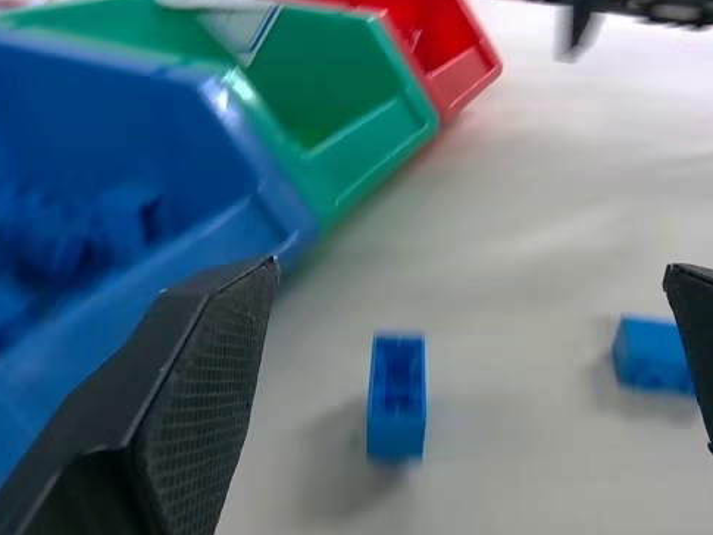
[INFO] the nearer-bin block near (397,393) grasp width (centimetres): 1.7
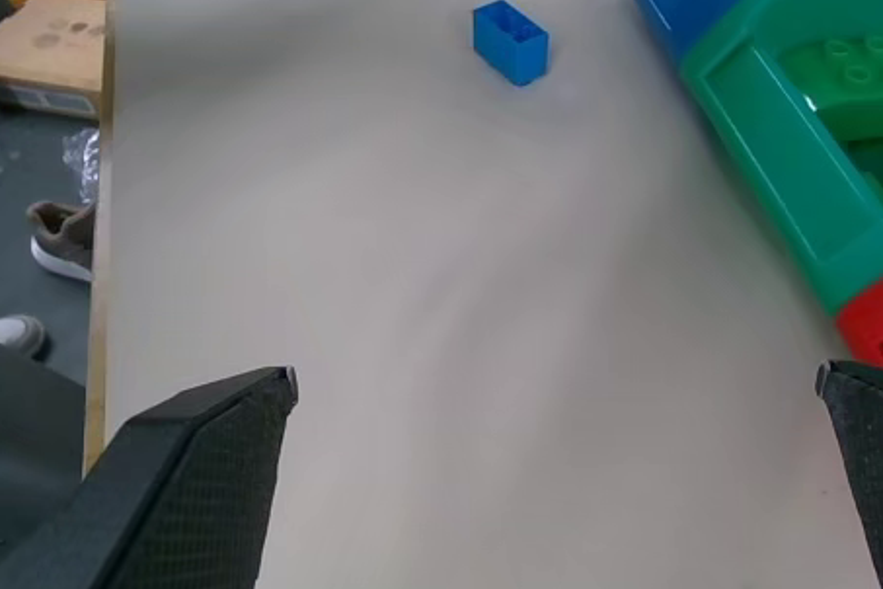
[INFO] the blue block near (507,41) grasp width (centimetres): 2.4
